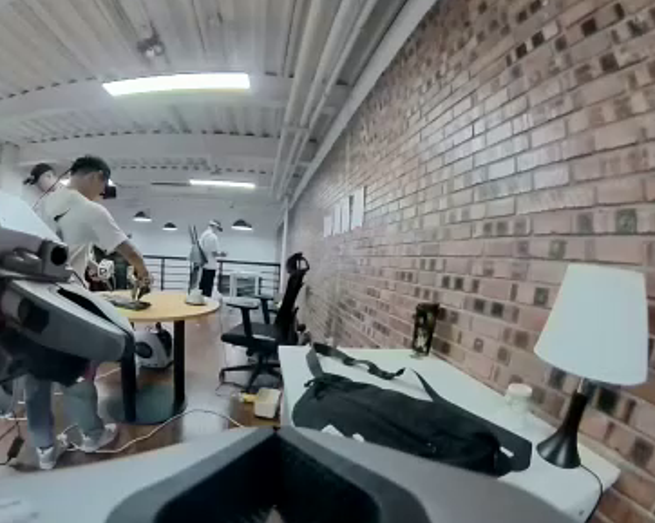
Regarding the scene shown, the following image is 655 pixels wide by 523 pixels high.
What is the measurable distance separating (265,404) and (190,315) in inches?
33.52

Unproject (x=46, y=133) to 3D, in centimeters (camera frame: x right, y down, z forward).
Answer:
(-450.3, -236.0, 294.9)

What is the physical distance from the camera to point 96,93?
221.2 cm

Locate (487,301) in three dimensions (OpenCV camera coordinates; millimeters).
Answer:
(502, 113, 812)

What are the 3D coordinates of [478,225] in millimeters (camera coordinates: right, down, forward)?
(504, -126, 887)

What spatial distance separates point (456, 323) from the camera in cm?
93.3

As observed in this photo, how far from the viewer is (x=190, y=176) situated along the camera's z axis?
4.282 meters

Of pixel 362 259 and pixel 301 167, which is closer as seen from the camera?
pixel 362 259

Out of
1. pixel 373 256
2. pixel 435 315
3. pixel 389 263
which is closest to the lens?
pixel 435 315

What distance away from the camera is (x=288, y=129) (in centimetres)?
299.8

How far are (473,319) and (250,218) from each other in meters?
4.227

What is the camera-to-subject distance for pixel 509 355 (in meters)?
0.691

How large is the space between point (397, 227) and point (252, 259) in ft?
11.844

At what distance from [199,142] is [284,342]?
3523mm

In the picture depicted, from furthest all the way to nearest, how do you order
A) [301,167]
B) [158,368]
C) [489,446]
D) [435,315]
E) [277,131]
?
1. [301,167]
2. [277,131]
3. [158,368]
4. [435,315]
5. [489,446]

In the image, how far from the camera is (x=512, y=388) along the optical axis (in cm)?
53.3

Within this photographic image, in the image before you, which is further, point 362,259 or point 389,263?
point 362,259

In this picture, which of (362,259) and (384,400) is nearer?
(384,400)

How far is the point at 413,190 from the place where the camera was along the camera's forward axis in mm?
1311

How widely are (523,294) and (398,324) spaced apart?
701mm

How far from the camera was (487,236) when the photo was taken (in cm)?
84.3

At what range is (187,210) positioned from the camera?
4.350 meters

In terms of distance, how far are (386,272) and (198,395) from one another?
162.5 centimetres
